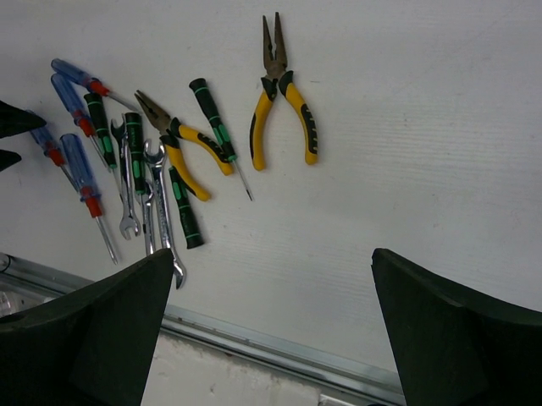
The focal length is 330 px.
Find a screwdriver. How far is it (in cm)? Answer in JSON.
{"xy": [81, 172], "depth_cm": 43.4}
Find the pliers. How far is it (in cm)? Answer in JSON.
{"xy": [275, 63], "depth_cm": 33.6}
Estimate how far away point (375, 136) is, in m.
0.315
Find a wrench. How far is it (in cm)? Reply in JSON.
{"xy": [155, 161], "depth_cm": 40.3}
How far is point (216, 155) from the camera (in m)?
0.361
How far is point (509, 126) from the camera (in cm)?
27.7
